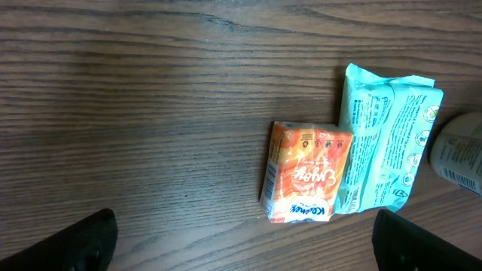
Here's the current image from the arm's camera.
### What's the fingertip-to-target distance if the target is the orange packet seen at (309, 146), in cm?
8.9 cm

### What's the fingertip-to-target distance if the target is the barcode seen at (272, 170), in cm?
8.7 cm

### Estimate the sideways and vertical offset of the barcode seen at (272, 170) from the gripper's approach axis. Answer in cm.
2.3 cm to the right / 2.9 cm down

